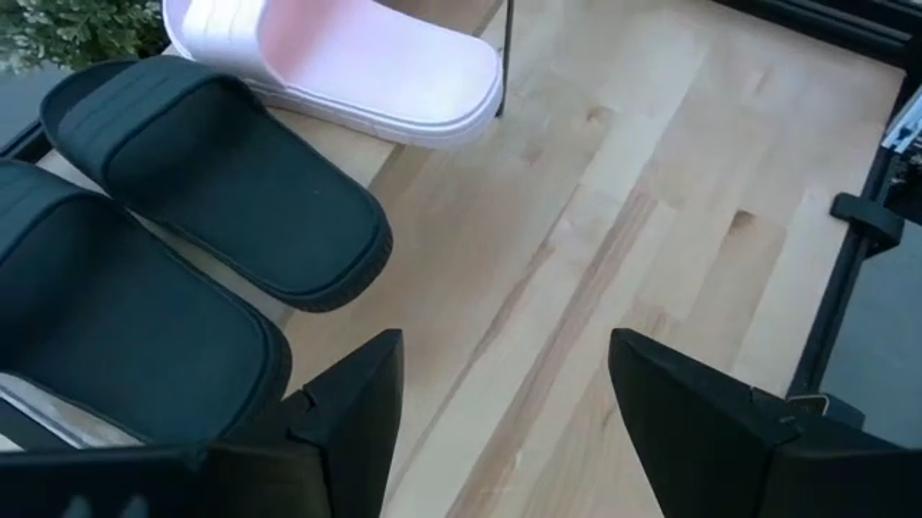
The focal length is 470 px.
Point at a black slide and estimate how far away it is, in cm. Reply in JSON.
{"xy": [133, 337], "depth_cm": 21.7}
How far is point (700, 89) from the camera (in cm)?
49.3
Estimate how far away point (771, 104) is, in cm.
48.4
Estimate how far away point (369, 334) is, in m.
0.399
